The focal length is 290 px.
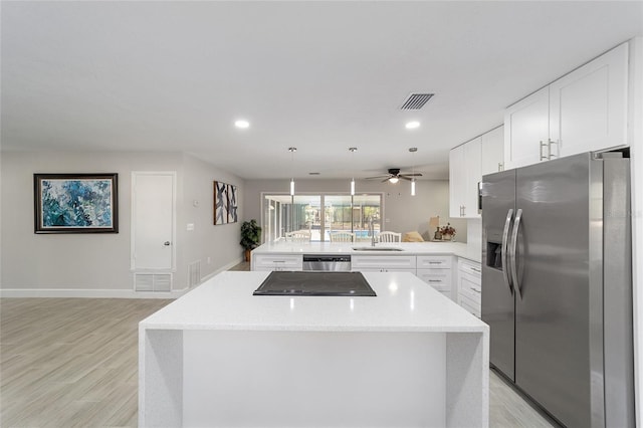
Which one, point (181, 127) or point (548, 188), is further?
point (181, 127)

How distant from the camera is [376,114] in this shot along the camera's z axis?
2.83m

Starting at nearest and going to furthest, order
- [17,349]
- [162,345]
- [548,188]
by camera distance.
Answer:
[162,345] → [548,188] → [17,349]

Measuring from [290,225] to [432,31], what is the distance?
752cm

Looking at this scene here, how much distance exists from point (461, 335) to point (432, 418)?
532 millimetres

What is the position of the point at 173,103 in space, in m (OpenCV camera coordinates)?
(-1.32, -0.98, 2.59)

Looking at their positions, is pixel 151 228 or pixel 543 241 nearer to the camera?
pixel 543 241

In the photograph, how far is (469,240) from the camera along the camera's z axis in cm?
433

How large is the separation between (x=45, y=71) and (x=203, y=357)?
2211mm

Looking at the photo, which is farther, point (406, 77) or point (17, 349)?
point (17, 349)

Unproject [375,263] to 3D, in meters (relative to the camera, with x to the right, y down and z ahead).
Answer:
(0.69, 0.64, 3.74)

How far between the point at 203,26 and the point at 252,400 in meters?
2.01

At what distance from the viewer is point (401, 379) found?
5.23 ft

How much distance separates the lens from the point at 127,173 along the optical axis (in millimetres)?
4617

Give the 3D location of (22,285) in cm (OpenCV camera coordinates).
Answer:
(-480, 115, 468)

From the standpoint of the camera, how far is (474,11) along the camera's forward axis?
4.58ft

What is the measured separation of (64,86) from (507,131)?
12.2ft

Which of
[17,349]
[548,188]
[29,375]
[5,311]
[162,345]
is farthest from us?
[5,311]

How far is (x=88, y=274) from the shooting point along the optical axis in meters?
4.67

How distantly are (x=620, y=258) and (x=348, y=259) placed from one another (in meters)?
2.55

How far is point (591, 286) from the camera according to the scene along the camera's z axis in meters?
1.59

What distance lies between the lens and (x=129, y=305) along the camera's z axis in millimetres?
4273

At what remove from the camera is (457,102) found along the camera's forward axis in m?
2.55
